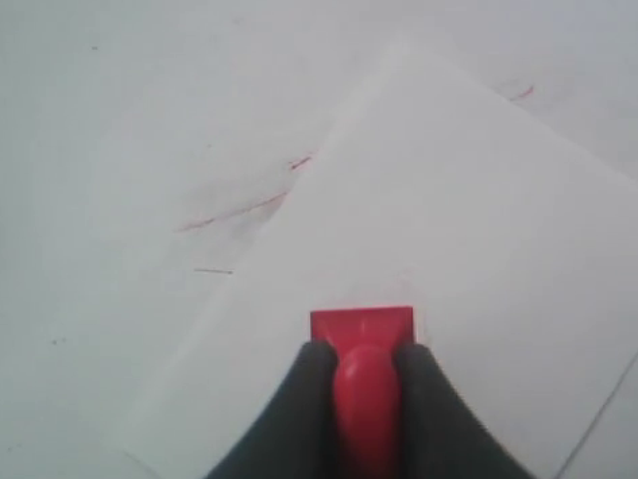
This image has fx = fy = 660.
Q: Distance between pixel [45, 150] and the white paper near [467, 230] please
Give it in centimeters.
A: 12.8 centimeters
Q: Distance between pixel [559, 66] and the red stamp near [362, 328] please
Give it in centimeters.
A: 12.0 centimeters
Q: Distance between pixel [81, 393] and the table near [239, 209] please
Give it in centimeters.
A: 6.9 centimeters
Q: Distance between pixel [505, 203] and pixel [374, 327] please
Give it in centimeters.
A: 8.9 centimeters
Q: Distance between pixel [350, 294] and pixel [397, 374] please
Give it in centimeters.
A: 8.8 centimeters
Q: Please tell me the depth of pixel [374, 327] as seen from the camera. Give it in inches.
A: 4.6 inches
